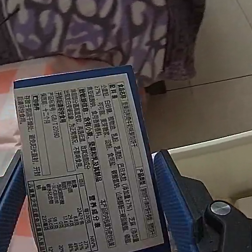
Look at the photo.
Checking point column 86, row 142 against point column 187, row 11, the farther from the camera turns out to be point column 187, row 11.
Judging by eye, point column 196, row 247 is 3 inches from the camera.
Judging by eye, the blue-edged carton at column 91, row 176 is 4 inches from the camera.
The straight-line distance between point column 11, row 181 and point column 151, row 169 is 2 inches.
For point column 11, row 181 versus point column 151, row 169, closer to the camera is point column 11, row 181.
The blue-edged carton at column 91, row 176 and point column 187, row 11 sit about 16 inches from each other.
Measured from the camera, point column 98, row 224 is 4 inches away.
The camera's distance to point column 9, row 181 comes out to 4 inches.
